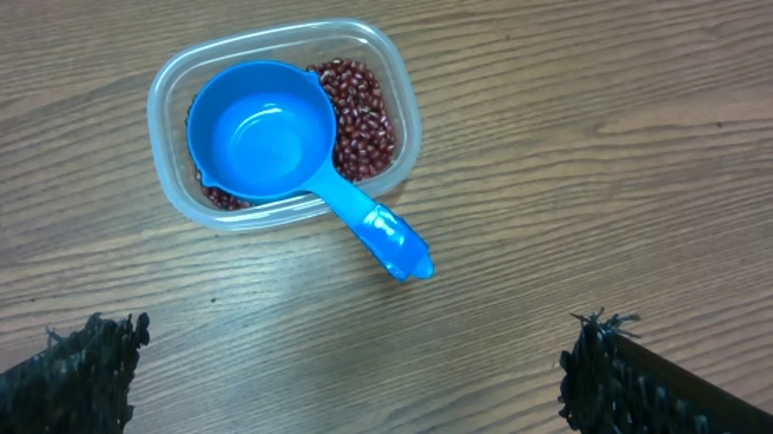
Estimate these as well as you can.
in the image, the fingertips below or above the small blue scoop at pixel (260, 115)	Below
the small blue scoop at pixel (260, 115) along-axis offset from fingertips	226 mm
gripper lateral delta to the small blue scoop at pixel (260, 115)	Left by 68 mm
